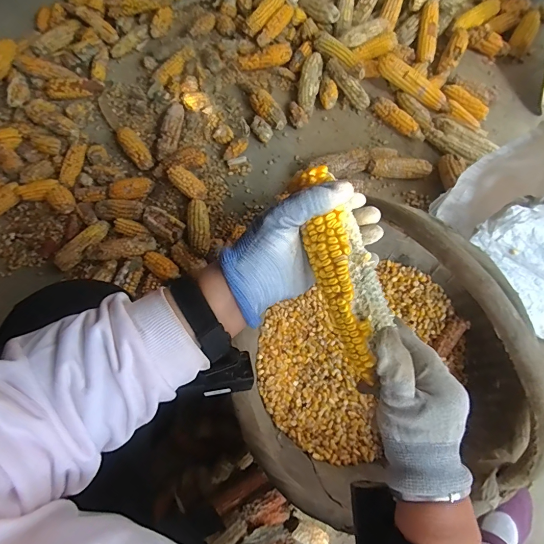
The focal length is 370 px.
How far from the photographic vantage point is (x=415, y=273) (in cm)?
67.9

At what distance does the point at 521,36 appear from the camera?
89.8 centimetres

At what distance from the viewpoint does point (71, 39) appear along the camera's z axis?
40.49 inches

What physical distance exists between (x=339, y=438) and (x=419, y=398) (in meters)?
0.361

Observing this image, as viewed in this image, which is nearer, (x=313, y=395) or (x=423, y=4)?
(x=313, y=395)

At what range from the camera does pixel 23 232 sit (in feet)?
2.781

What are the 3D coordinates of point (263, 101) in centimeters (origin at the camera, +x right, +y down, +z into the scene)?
(-2.0, -39.8, 86.0)

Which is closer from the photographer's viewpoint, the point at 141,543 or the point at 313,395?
the point at 141,543

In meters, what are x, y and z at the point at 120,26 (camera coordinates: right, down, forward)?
(-0.413, -0.671, 1.005)

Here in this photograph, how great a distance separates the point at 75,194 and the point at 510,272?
902 millimetres

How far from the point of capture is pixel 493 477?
1.418 ft

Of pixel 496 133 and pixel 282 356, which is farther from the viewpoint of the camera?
pixel 496 133

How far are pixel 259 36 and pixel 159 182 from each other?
450 millimetres

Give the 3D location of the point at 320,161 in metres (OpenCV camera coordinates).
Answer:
(0.107, -0.243, 0.809)

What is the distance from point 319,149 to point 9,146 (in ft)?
2.479

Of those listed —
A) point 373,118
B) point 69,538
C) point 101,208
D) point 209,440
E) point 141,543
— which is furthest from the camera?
point 373,118

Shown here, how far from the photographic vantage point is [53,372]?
0.246m

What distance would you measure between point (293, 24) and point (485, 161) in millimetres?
612

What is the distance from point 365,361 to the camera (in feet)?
0.972

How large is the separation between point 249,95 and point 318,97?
6.65 inches

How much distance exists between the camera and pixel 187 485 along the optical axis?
2.021ft

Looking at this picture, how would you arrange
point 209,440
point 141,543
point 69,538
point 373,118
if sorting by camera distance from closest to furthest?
1. point 69,538
2. point 141,543
3. point 209,440
4. point 373,118

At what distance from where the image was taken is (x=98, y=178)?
85.1cm
